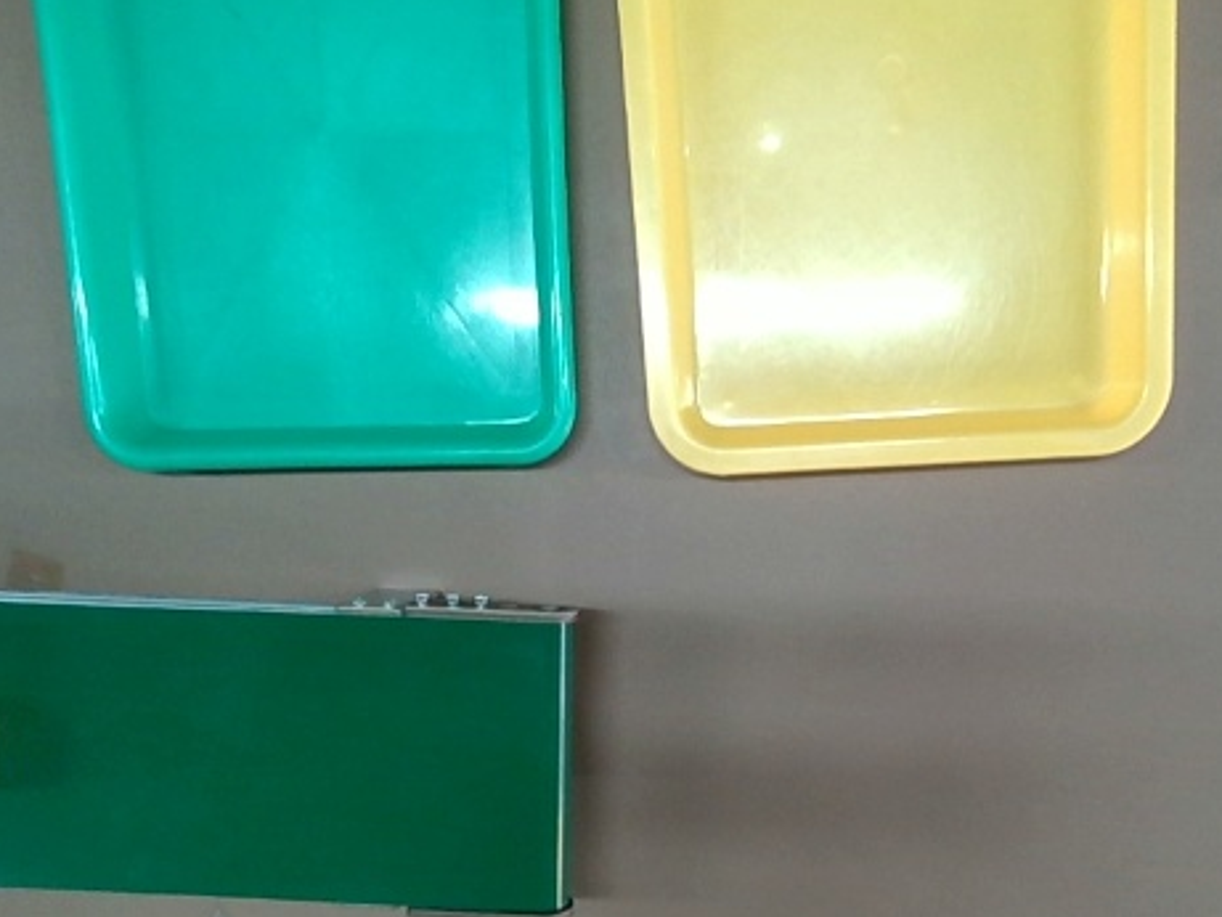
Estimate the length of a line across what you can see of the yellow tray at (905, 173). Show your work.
Real size ~ 26.7 cm
Opposite edges: (637, 223), (1172, 223)
Size in pixels = 1172 - 637 = 535 px
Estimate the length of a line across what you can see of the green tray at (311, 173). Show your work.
Real size ~ 25.2 cm
Opposite edges: (63, 223), (567, 214)
Size in pixels = sqrt((567 - 63)**2 + (223 - 214)**2) = 504 px
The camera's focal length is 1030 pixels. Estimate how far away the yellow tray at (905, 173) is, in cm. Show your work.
Depth = focal length * real size / size in pixels = 1030 * 26.7 / 535 = 51.4 cm
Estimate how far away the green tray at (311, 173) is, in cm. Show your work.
Depth = focal length * real size / size in pixels = 1030 * 25.2 / 504 = 51.5 cm
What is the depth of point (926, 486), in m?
0.548
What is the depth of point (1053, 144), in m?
0.519
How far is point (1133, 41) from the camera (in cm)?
50.0
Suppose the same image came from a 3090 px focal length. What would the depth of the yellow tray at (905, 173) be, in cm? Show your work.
Depth = focal length * real size / size in pixels = 3090 * 26.7 / 535 = 154.2 cm
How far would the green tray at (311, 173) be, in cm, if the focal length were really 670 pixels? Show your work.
Depth = focal length * real size / size in pixels = 670 * 25.2 / 504 = 33.5 cm
